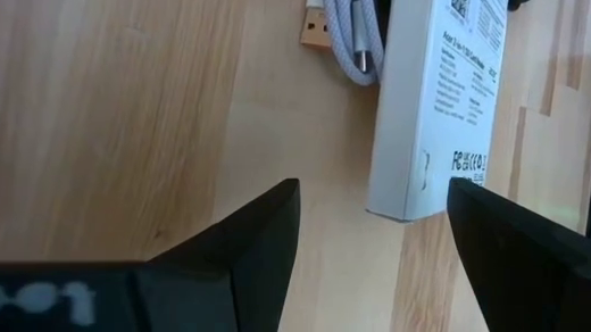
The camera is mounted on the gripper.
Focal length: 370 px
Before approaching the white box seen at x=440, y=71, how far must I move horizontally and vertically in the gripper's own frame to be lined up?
right: 0.8 in, up: 1.3 in
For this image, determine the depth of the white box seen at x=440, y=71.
about 4.6 in
